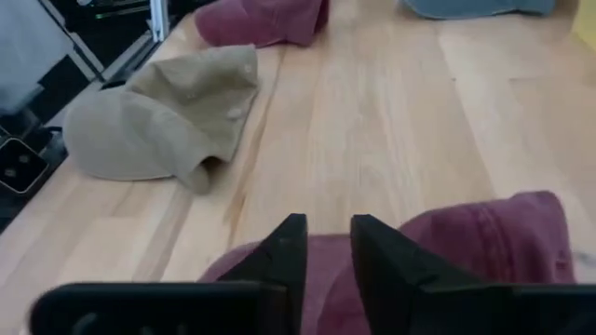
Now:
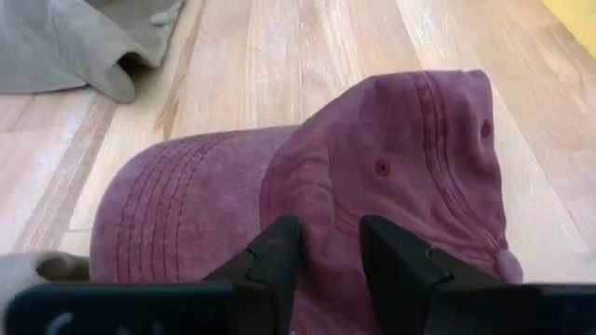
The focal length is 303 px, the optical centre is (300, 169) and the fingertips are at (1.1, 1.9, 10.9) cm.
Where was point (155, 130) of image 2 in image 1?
[224, 224]
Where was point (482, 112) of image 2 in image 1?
[554, 242]
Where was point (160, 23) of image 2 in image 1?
[234, 118]
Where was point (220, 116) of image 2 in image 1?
[280, 212]
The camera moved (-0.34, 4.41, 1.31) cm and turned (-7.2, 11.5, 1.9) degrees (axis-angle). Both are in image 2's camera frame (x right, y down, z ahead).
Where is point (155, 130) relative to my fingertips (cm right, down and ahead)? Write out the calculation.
In image 1: (224, 224)
Lens distortion: small
With the camera's turn undone = (224, 224) rotated by (7.2, -11.5, -1.9) degrees = (158, 191)
Parallax in y = 191 - 130 = 61 px
Pixels from centre = 191 - 169 = 22 px
Depth = (focal length · move down - pixels from centre · move ahead) / parallax = (303 · 4.41 - 22 · 1.31) / 61 = (1336.23 - 28.82) / 61 = 1307.41 / 61 = 21.4 cm
Right of the camera = (x - centre x) · depth / focal length = (155 - 300) · 21.4 / 303 = -10.2 cm
Down from the camera = (y - centre y) · depth / focal length = (130 - 169) · 21.4 / 303 = -2.8 cm
Offset = (right, down, depth) - fingertips = (-10.2, -2.8, 21.4) - (1.1, 1.9, 10.9) = (-11.3, -4.7, 10.5) cm
If I closed now, would that point be between the fingertips? no
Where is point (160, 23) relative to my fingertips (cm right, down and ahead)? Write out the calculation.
In image 1: (234, 118)
Lens distortion: small
With the camera's turn undone = (234, 118) rotated by (7.2, -11.5, -1.9) degrees = (161, 76)
Parallax in y = 76 - 23 = 53 px
Pixels from centre = 76 - 169 = -93 px
Depth = (focal length · move down - pixels from centre · move ahead) / parallax = (303 · 4.41 - (-93) · 1.31) / 53 = (1336.23 - (-121.83)) / 53 = 1458.06 / 53 = 27.5 cm
Right of the camera ≈ -12.9 cm
Down from the camera ≈ -13.5 cm
Offset = (right, down, depth) - fingertips = (-12.9, -13.5, 27.5) - (1.1, 1.9, 10.9) = (-14.0, -15.4, 16.6) cm
If I closed now, would that point be between the fingertips? no
